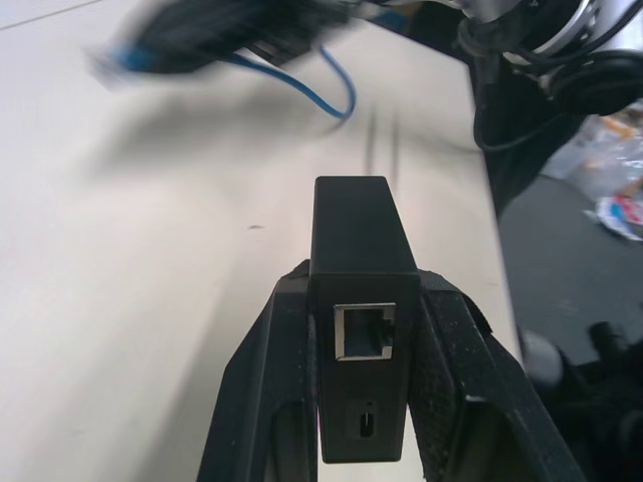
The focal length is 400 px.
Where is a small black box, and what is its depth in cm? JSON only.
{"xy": [365, 278], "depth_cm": 7.1}
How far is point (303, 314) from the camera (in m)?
0.07
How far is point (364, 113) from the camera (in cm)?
36.7
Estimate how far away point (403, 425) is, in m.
0.08
